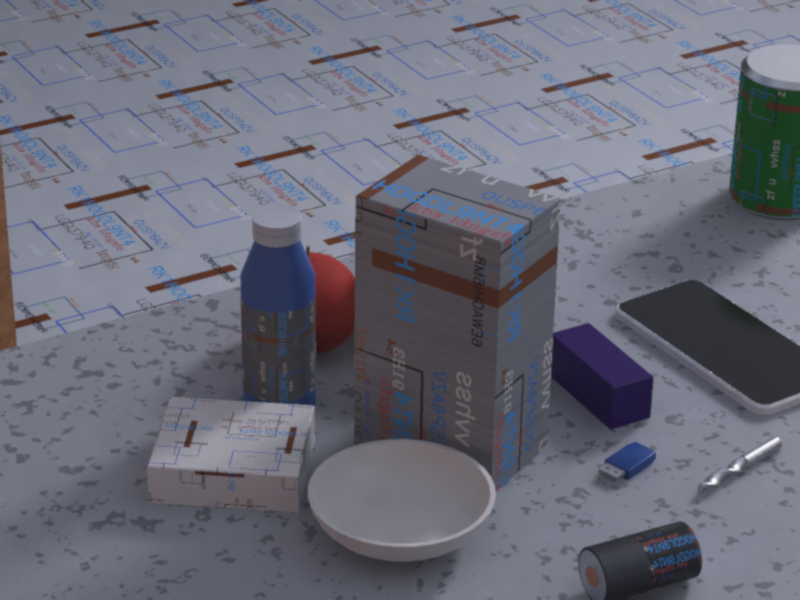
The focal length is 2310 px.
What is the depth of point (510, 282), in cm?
130.6
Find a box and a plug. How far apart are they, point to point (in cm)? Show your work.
Box: pixel (455, 313), depth ≈ 132.3 cm
Plug: pixel (627, 462), depth ≈ 138.9 cm
Difference across the image ≈ 13.9 cm
Depth difference = 138.9 − 132.3 = 6.6 cm
Distance = √(difference across the image² + depth difference²) = √(13.9² + 6.6²) = 15.4 cm
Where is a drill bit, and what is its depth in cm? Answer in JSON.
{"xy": [742, 463], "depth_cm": 139.3}
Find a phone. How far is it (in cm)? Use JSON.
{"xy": [719, 344], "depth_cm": 150.8}
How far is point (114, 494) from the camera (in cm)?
136.5
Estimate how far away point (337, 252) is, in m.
3.49
